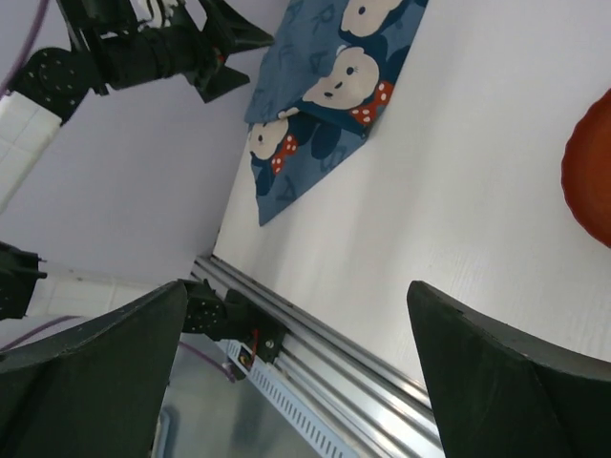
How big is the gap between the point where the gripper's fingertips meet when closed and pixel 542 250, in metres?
0.297

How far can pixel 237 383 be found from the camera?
673 millimetres

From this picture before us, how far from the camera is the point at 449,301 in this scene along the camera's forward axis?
115mm

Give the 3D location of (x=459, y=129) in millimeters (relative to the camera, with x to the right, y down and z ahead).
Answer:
(180, -121, 435)

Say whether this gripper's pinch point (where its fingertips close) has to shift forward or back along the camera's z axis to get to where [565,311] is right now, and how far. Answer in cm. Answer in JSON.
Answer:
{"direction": "forward", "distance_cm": 17.3}

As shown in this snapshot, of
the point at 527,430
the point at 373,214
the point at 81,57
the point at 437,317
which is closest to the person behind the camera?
the point at 527,430

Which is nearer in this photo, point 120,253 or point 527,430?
point 527,430

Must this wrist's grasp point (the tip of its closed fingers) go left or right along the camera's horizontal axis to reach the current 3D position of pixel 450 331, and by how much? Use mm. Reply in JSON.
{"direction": "right", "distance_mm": 46}

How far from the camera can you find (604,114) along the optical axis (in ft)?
1.062

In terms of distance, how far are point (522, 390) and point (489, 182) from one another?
1.205 feet

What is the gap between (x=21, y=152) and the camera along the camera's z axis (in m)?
0.391

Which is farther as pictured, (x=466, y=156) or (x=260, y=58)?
(x=260, y=58)

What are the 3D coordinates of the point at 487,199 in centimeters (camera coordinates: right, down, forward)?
(19.3, -3.4, 39.4)

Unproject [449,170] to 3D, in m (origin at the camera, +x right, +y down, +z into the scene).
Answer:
(0.168, -0.072, 0.436)

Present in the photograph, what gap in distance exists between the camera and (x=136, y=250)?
83.5 cm

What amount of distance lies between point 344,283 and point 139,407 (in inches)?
17.15

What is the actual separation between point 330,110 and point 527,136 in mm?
294

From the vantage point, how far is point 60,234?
742 millimetres

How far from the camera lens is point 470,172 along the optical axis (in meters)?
0.414

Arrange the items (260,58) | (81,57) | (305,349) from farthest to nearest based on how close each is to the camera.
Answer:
(260,58) > (305,349) > (81,57)

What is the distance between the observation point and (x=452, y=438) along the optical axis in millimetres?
105

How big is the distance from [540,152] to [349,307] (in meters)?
0.290

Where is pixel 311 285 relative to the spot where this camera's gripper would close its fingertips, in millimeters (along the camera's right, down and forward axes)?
(13, 63, 431)

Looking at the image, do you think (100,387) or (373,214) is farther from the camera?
(373,214)

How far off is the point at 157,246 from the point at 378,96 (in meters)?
0.596

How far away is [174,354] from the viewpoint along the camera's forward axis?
134 millimetres

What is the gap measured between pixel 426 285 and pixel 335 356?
40.7cm
